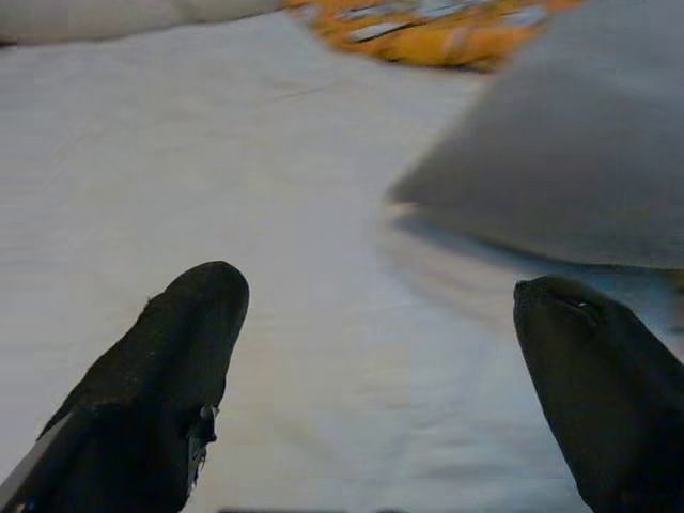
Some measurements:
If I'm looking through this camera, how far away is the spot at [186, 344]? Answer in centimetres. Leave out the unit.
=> 6.8
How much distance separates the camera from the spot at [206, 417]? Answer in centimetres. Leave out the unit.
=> 7.7
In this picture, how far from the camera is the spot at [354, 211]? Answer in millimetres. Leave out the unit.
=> 426
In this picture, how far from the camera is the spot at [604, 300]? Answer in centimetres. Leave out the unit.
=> 7.9
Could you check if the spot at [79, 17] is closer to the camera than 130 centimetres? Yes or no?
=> yes
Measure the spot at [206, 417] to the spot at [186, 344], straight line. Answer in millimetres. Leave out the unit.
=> 17
